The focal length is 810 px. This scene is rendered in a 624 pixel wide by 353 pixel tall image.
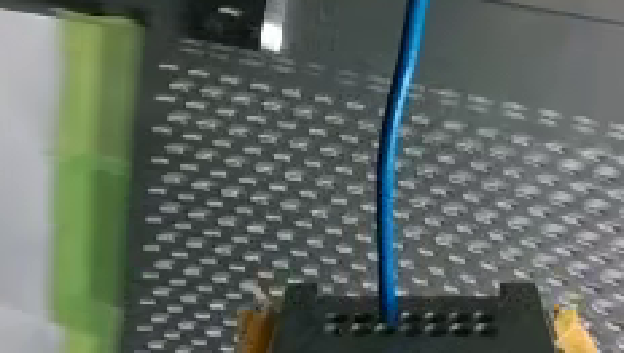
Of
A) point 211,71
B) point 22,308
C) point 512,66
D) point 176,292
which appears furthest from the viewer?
point 22,308

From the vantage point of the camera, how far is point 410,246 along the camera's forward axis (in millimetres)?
493

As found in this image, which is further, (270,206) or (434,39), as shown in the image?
(270,206)

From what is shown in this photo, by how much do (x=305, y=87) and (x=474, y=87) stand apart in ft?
0.332

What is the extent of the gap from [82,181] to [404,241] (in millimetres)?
216

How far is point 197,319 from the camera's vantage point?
0.551 m

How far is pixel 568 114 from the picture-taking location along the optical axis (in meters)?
0.446

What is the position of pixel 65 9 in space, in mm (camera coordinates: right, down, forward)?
(-150, -102, 526)

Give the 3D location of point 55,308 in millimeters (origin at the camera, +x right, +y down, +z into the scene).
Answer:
(-177, 92, 582)

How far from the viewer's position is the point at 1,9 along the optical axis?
537 mm

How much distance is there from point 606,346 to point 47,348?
386mm

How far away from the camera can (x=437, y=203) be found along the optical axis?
1.578 feet

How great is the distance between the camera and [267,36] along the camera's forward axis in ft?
1.598

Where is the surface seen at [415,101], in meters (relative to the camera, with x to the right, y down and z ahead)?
(0.060, -0.044, 0.471)

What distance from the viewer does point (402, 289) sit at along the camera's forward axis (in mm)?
501

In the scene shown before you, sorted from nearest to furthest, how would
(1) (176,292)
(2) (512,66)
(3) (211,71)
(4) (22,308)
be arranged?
(2) (512,66) → (3) (211,71) → (1) (176,292) → (4) (22,308)

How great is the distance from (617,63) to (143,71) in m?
0.282

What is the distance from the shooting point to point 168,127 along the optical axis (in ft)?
1.716

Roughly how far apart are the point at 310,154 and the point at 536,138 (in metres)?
0.136

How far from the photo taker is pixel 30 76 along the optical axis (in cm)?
54.3

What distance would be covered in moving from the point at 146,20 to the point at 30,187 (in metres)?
0.144

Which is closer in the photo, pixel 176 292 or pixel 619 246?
pixel 619 246
